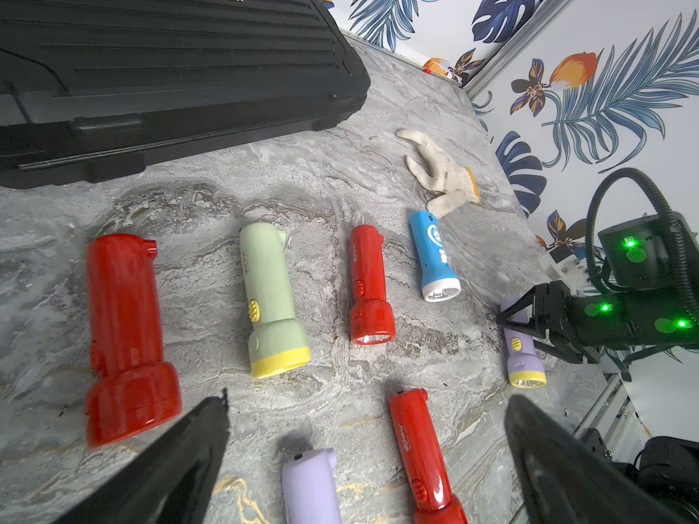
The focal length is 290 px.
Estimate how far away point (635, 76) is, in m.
0.57
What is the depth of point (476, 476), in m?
0.33
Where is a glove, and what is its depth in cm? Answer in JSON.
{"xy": [450, 180], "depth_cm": 50.0}
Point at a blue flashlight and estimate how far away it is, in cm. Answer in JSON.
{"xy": [441, 284], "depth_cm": 35.5}
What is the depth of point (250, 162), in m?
0.32
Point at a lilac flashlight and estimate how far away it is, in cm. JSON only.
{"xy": [310, 497], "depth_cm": 20.7}
